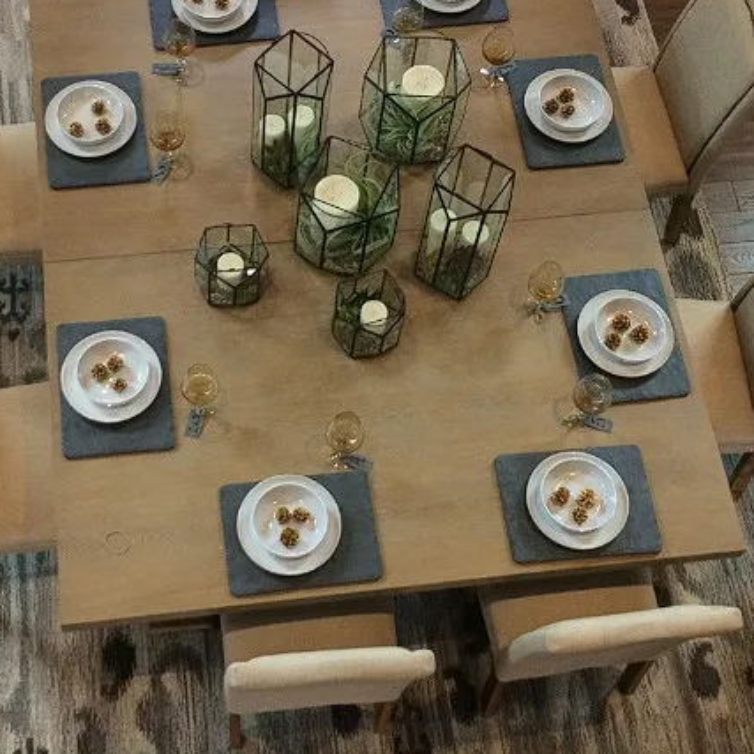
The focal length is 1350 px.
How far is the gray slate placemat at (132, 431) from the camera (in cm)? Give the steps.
Edge pixels: (116, 320), (116, 456)
Physical span ~ 27.9 cm
Apparent span = 456 - 320 = 136 px
Distance = focal length * physical span / apparent span = 1350 * 27.9 / 136 = 276.9 cm
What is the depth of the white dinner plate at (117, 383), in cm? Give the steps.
Edge pixels: (59, 377), (162, 377)
Physical span ~ 21.4 cm
Apparent span = 162 - 59 = 103 px
Distance = focal length * physical span / apparent span = 1350 * 21.4 / 103 = 280.5 cm
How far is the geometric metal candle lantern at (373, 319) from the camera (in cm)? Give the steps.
Edge pixels: (372, 271), (372, 359)
Physical span ~ 18.5 cm
Apparent span = 359 - 271 = 88 px
Distance = focal length * physical span / apparent span = 1350 * 18.5 / 88 = 283.8 cm
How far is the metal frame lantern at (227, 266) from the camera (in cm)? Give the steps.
Edge pixels: (231, 223), (231, 309)
Physical span ~ 18.4 cm
Apparent span = 309 - 223 = 86 px
Distance = focal length * physical span / apparent span = 1350 * 18.4 / 86 = 288.8 cm
